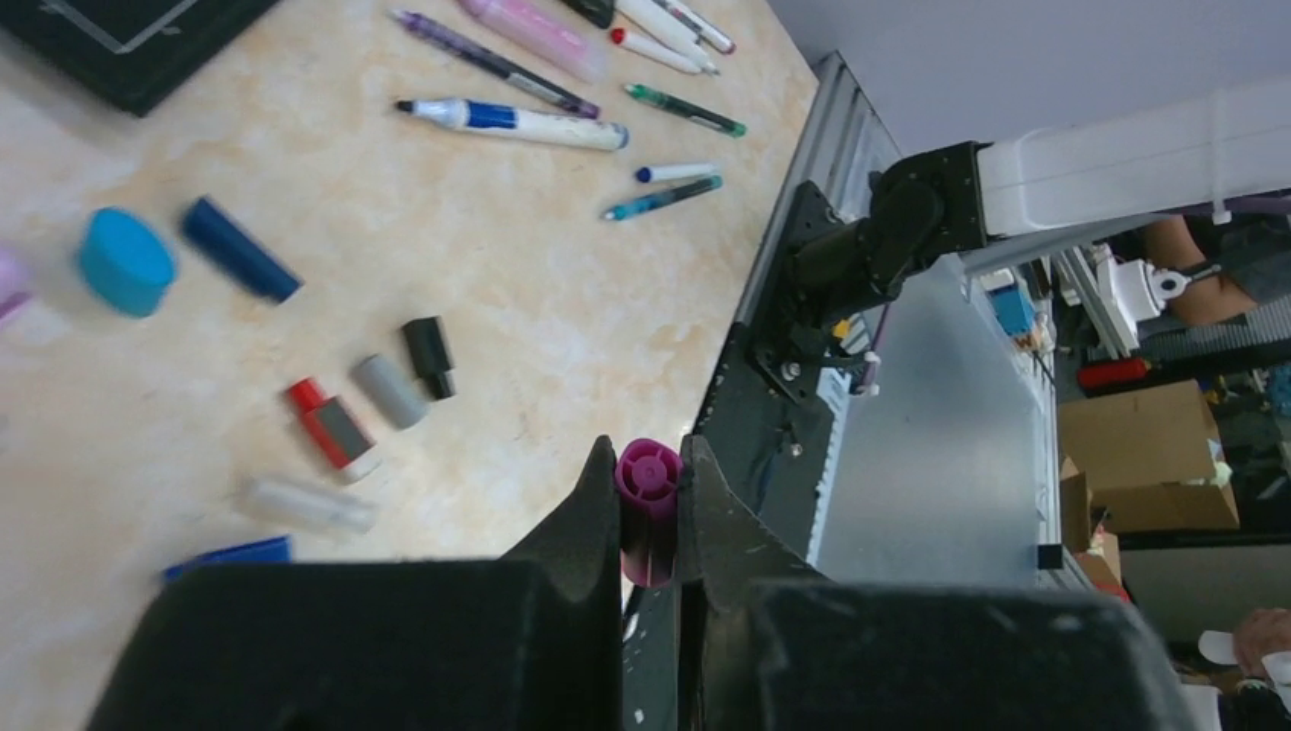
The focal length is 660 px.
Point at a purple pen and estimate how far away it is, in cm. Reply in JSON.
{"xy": [647, 471], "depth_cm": 12.4}
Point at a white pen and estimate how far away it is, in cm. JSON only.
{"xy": [463, 114], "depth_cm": 30.2}
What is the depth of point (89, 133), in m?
0.210
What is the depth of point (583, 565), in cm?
7.9
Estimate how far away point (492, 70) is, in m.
0.333
